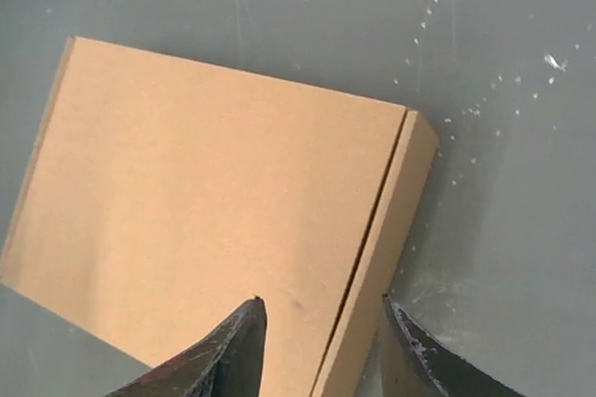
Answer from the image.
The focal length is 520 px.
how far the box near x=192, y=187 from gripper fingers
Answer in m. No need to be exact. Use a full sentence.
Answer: The box near x=192, y=187 is located 0.18 m from the end effector's fingertips.
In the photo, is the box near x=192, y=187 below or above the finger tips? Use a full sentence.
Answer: The box near x=192, y=187 appears above the finger tips in the photo.
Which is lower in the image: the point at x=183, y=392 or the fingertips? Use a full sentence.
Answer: In the image, the point at x=183, y=392 appears lower than the fingertips.
